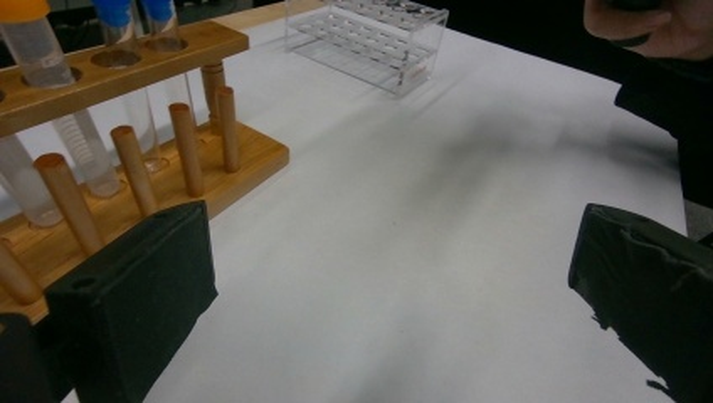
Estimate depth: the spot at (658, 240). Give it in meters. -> Looks like 0.066 meters.
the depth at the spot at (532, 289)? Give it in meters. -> 0.219 meters, roughly.
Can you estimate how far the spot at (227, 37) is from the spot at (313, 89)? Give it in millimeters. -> I'd say 149 millimeters.
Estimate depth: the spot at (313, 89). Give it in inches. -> Its depth is about 14.4 inches.
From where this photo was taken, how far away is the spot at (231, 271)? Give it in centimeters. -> I'd estimate 20.1 centimeters.
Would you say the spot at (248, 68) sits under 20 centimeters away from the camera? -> No
